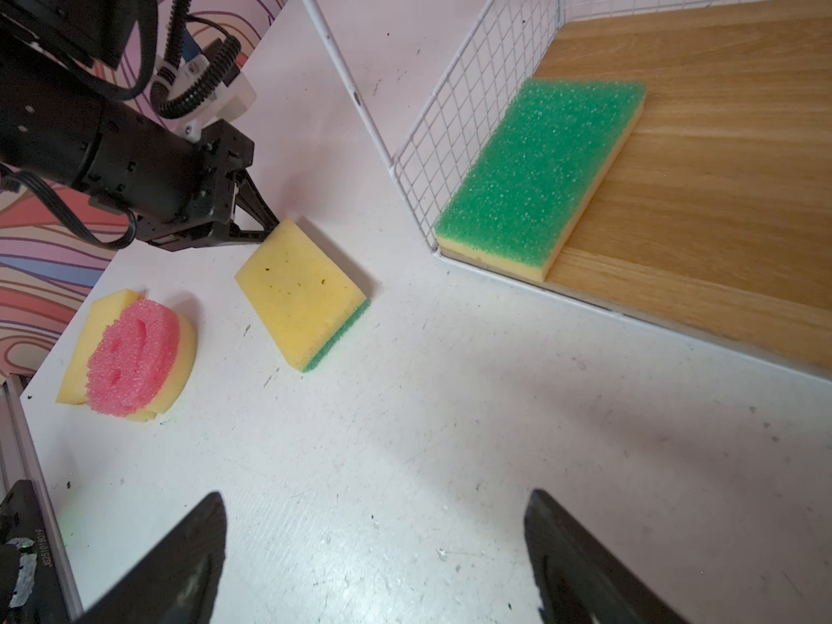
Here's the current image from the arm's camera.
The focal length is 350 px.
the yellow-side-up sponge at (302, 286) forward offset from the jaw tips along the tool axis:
19 centimeters
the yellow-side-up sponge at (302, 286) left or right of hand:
left
